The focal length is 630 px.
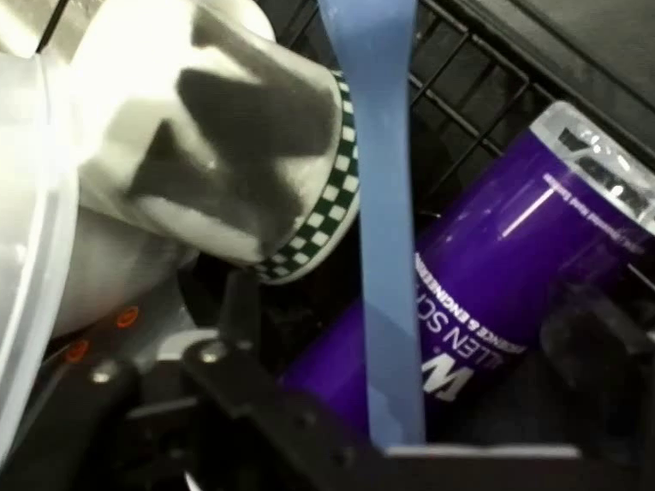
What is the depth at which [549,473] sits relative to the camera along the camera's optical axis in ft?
0.306

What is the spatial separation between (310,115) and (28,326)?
10.6cm

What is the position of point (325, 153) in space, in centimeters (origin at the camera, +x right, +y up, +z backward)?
(-0.1, 3.0, -20.5)

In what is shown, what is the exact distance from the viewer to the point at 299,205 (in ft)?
0.674

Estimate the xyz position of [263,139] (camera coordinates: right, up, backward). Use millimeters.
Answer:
(-20, 33, -193)

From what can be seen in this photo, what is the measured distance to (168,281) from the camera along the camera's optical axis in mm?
240

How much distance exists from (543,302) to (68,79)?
6.42 inches

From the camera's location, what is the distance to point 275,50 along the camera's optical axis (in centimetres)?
20.6

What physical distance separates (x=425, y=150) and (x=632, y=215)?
9.6 centimetres

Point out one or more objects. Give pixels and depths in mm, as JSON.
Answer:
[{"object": "purple bottle", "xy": [494, 260], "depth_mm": 184}, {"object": "blue fork", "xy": [388, 209], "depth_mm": 176}]

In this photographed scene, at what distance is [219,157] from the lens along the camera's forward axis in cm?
18.7

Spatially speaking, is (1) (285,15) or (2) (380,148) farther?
(1) (285,15)

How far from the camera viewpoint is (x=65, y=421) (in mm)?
95

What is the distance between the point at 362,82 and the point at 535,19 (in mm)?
130

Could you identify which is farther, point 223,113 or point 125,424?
point 223,113

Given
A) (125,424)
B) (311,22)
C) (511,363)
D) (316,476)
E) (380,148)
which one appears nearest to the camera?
(316,476)

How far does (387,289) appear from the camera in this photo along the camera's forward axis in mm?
183

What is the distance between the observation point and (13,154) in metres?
0.178
